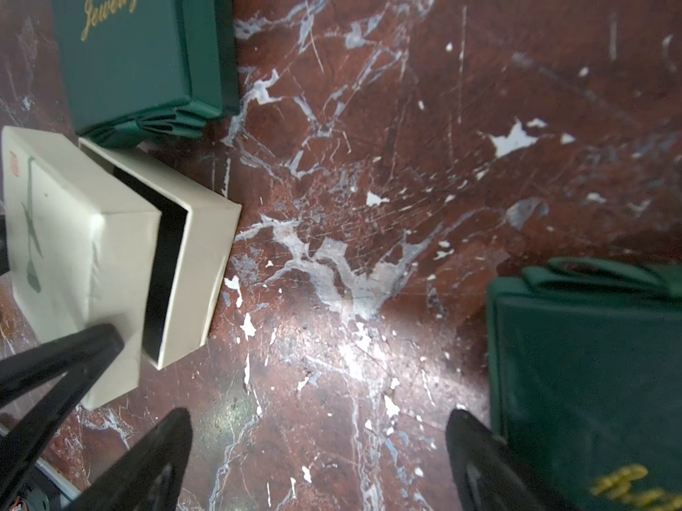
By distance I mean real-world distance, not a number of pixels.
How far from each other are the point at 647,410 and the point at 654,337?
0.016 m

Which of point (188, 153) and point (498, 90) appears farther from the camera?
point (188, 153)

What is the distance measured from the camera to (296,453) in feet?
0.520

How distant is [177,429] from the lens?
82 millimetres

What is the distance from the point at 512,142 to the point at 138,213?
0.132m

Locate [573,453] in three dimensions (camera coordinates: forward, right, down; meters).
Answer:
(0.077, 0.057, 0.046)

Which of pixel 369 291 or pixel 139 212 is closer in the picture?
pixel 139 212

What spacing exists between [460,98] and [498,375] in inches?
3.40

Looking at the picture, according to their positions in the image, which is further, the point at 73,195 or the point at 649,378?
the point at 73,195

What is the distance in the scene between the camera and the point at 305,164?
5.18 inches

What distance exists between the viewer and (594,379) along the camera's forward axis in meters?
0.073

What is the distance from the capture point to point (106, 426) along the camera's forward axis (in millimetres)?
231

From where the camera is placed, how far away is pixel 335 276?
13.4cm

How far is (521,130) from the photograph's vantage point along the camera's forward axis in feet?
0.337

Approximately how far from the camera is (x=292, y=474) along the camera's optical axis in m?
0.162

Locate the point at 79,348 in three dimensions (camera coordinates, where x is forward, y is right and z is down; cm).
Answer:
(9.5, -9.4, 3.1)

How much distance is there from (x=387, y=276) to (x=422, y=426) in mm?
64

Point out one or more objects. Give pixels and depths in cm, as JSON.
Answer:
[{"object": "lid", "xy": [80, 248], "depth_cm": 9.2}]
